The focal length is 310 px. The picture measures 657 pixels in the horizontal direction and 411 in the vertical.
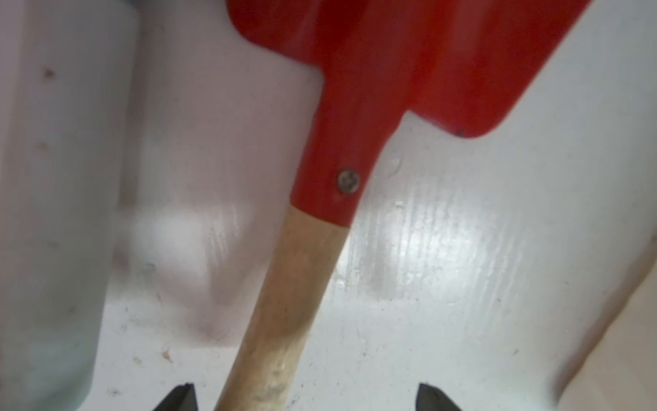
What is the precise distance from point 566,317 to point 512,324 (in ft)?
0.07

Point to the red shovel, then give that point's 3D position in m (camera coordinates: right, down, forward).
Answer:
(411, 39), at (0.017, -0.033, 0.071)

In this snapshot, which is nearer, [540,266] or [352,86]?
[352,86]

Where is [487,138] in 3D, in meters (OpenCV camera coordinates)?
(0.042, -0.016, 0.089)

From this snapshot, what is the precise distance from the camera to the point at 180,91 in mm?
76

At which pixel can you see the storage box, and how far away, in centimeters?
(655,390), 10.1 centimeters

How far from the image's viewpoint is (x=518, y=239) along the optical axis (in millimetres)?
105

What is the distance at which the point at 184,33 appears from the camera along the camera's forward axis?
71 mm

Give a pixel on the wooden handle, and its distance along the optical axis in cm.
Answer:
[271,339], 7.7 cm

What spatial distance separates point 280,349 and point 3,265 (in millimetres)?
63

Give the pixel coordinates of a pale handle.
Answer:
(43, 291)

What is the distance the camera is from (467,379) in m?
0.14

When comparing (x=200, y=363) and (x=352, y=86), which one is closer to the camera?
(x=352, y=86)

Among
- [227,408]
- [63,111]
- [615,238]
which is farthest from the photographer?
[615,238]

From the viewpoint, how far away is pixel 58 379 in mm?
66

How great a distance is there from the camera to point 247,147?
83 millimetres

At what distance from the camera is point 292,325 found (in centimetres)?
7.7

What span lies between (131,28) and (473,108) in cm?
7.9

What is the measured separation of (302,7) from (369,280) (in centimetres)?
7.6

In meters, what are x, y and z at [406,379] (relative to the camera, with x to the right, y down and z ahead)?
(0.033, 0.070, 0.134)

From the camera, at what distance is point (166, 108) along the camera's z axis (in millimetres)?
77
